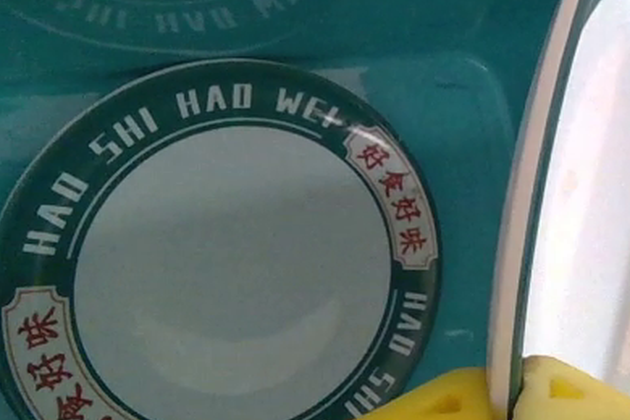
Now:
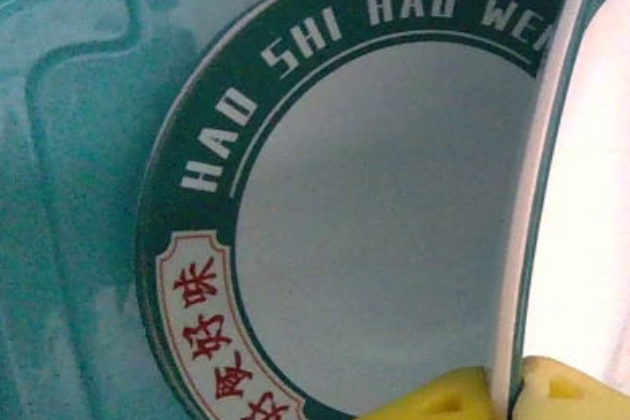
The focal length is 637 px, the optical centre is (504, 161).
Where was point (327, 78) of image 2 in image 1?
[148, 160]
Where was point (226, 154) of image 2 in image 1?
[63, 224]
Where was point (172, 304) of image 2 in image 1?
[16, 346]
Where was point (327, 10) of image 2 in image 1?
[142, 109]
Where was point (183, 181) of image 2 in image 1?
[24, 247]
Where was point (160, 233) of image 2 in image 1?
[4, 289]
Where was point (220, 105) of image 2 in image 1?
[55, 187]
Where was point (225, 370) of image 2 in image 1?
[66, 399]
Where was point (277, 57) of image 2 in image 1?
[102, 147]
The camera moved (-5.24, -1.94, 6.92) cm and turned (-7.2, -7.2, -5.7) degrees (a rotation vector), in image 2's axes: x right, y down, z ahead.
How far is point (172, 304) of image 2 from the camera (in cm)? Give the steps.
Same point in image 1: (16, 346)
Lens distortion: too large to triangulate
Depth ~ 17.3 cm
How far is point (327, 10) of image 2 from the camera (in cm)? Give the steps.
Same point in image 1: (142, 109)
Lens distortion: small
Corrected for the turn = (142, 109) rotated by (7.2, 7.2, 5.7) degrees = (245, 2)
Disparity in x = 245 - 327 = -82 px
Pixels from centre = 245 - 504 = -259 px
Depth = (focal length * move right - pixels from centre * move ahead) / disparity = (637 * (-5.24) - (-259) * 6.92) / (-82) = (-3337.88 - (-1792.28)) / (-82) = -1545.6 / (-82) = 18.8 cm
